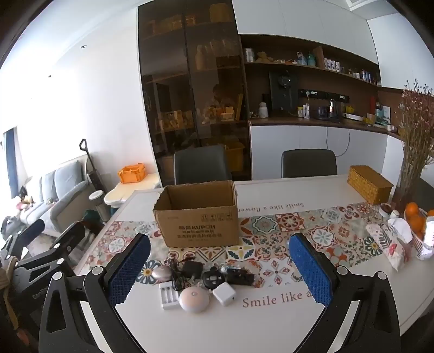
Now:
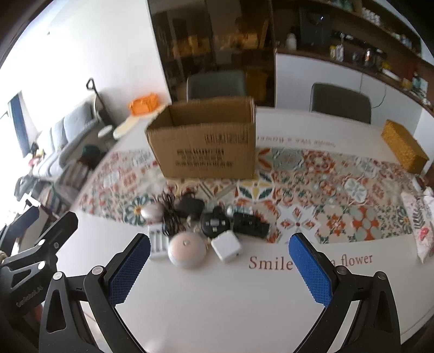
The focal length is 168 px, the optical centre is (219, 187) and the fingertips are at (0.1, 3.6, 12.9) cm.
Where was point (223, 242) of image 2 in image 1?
[222, 290]
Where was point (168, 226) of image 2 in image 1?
[176, 283]
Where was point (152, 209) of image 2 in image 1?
[161, 271]
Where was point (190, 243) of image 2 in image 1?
[197, 293]
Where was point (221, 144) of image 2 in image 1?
[213, 221]
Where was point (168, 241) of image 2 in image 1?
[178, 294]
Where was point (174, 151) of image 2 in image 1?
[177, 227]
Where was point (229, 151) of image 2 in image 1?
[219, 226]
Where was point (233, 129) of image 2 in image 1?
[221, 210]
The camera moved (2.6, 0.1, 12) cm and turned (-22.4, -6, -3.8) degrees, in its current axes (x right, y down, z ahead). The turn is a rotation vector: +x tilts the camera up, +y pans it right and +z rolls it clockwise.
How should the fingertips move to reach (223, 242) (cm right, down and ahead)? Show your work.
In image 1: (222, 290)
Lens distortion: too large to triangulate
Estimated depth ≈ 27.1 cm
Right of the camera ≈ 0.7 cm
Down from the camera ≈ 9.3 cm
From the fingertips = (right, down, depth) − fingertips = (0.7, 9.3, 27.1) − (0.1, 3.6, 12.9) = (0.6, 5.7, 14.2) cm
Would closing now pinch that exact spot? no
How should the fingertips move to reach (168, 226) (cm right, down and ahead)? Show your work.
In image 1: (176, 283)
Lens distortion: too large to triangulate
Estimated depth ≈ 31.3 cm
Right of the camera ≈ -10.1 cm
Down from the camera ≈ 7.7 cm
From the fingertips = (right, down, depth) − fingertips = (-10.1, 7.7, 31.3) − (0.1, 3.6, 12.9) = (-10.2, 4.1, 18.4) cm
Would closing now pinch that exact spot? no
